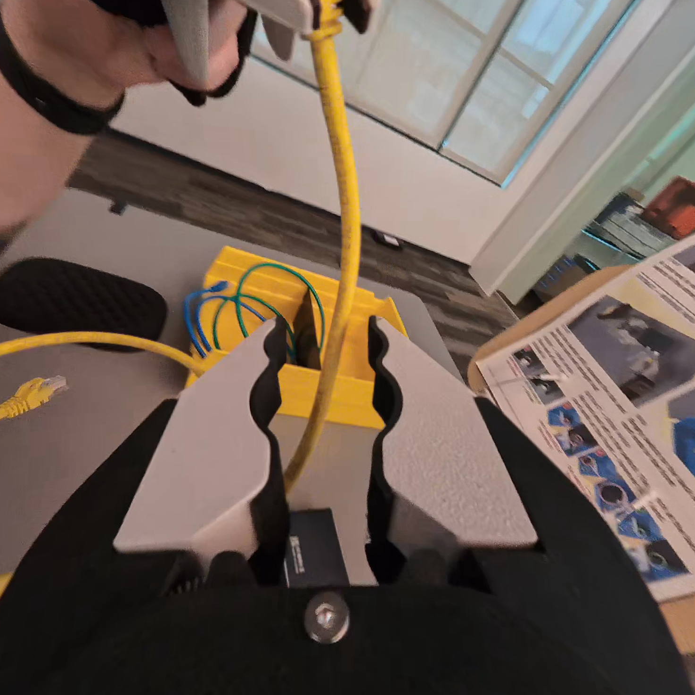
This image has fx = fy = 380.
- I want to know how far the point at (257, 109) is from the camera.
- roughly 98.2in
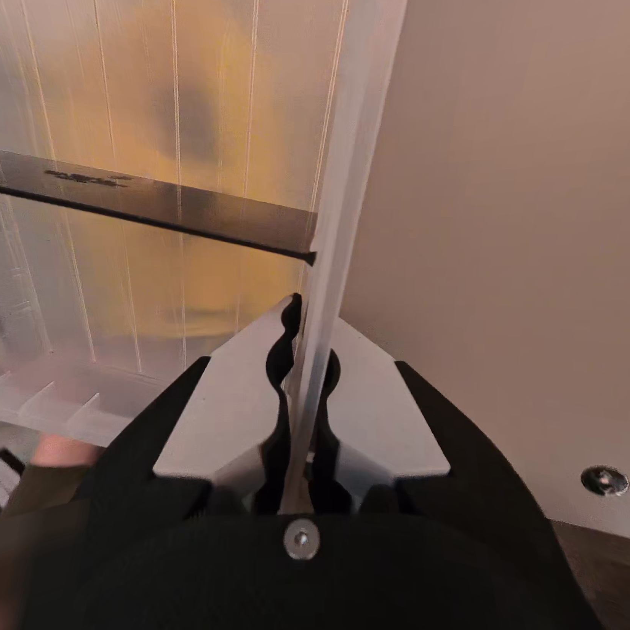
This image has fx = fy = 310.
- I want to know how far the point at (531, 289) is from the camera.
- roughly 11.1in
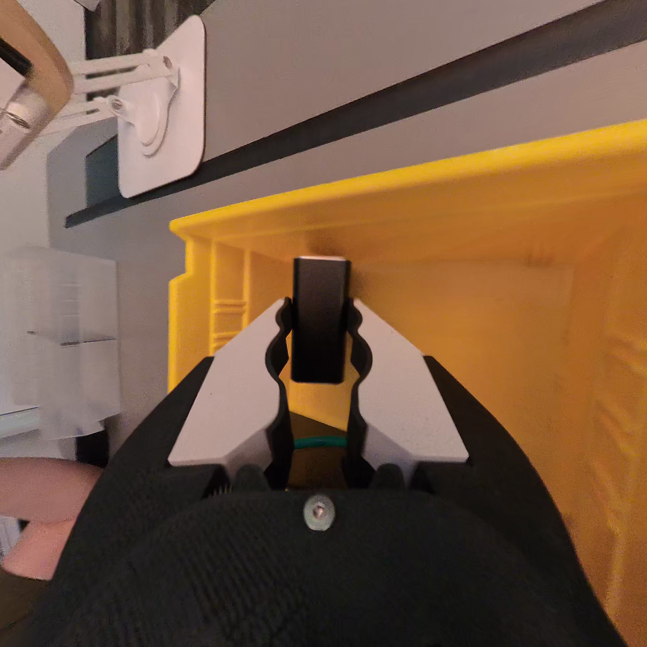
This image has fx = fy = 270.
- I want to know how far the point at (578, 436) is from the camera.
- roughly 4.4in
